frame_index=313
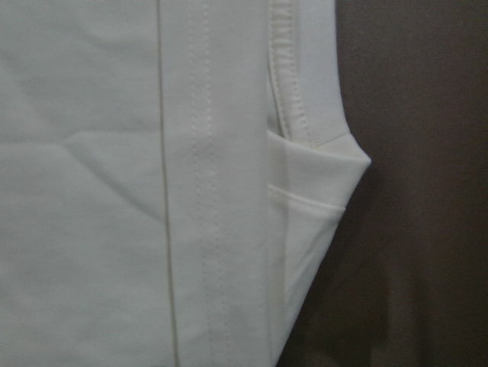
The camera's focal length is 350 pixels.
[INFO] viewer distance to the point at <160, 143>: 14.3 cm
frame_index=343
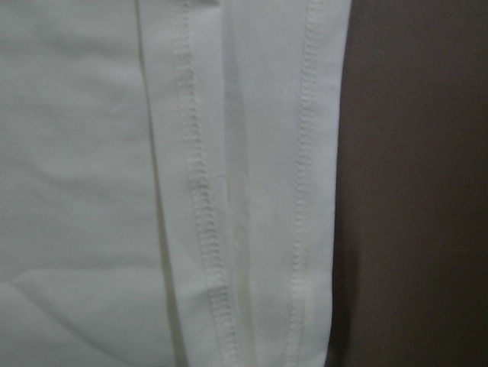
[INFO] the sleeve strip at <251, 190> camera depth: 14.5 cm
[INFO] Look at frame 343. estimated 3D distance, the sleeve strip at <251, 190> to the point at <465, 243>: 10.8 cm
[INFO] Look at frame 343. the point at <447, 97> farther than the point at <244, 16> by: 2.2 cm
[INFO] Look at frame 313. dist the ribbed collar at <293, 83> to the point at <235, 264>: 7.8 cm
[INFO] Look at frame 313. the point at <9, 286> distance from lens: 13.8 cm
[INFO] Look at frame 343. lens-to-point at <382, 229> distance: 16.0 cm
